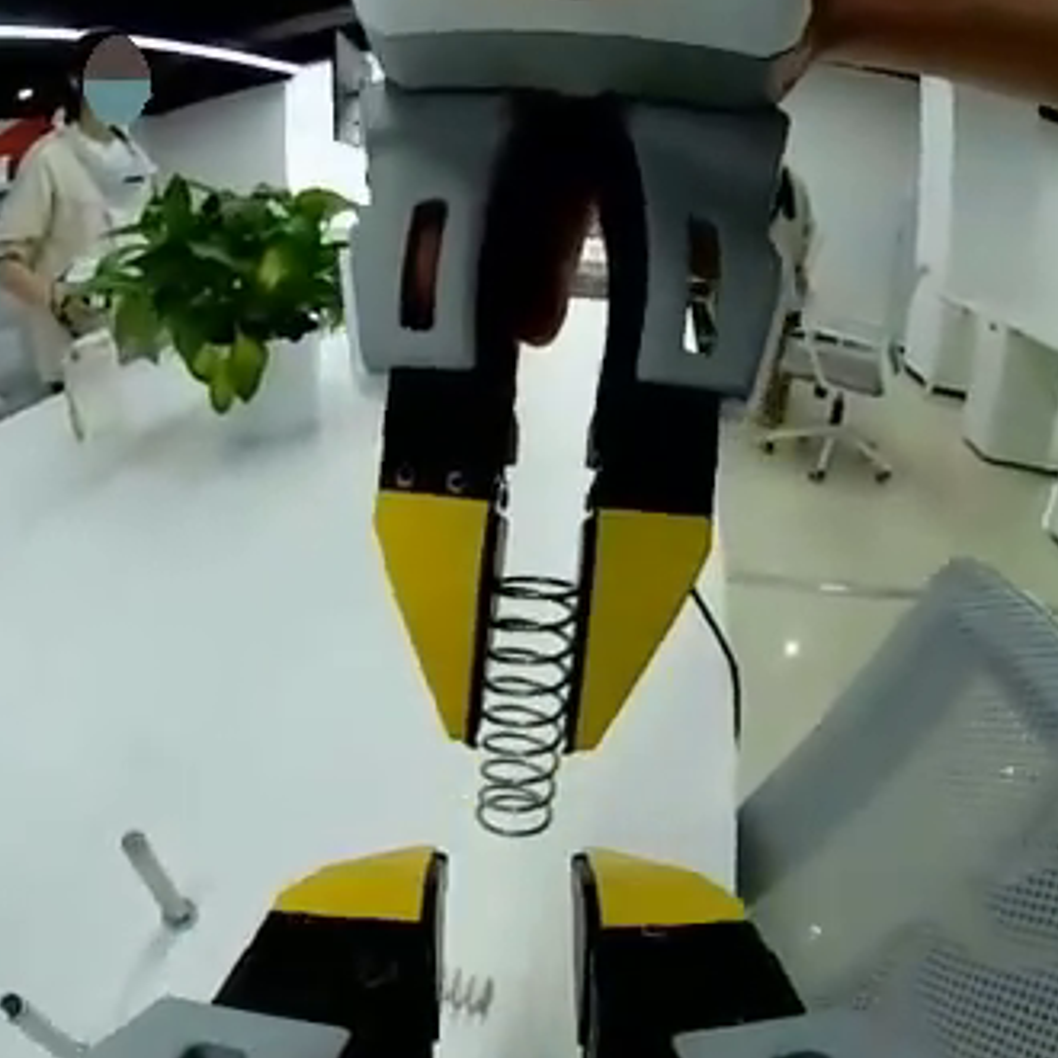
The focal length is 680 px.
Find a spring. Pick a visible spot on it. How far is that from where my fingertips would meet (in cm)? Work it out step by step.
Where the fingertips would meet: pixel (541, 860), depth ≈ 11.6 cm
Spring: pixel (527, 700), depth ≈ 12.5 cm
Forward = object depth - fingertip depth = 12.5 - 11.6 = 0.9 cm
Right of the fingertips ≈ -0.3 cm
Down from the fingertips ≈ -2.9 cm
Total distance = √(forward² + right² + down²) = √(0.9² + (-0.3)² + (-2.9)²) = 3.1 cm
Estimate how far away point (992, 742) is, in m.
0.203
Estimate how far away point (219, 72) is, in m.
4.549
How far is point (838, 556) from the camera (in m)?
2.174
